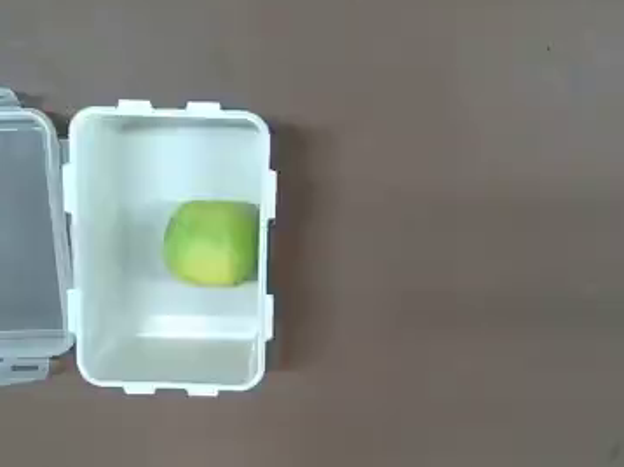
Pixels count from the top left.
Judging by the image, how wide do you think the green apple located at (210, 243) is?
about 2.9 in
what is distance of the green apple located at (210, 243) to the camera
about 21.0 in
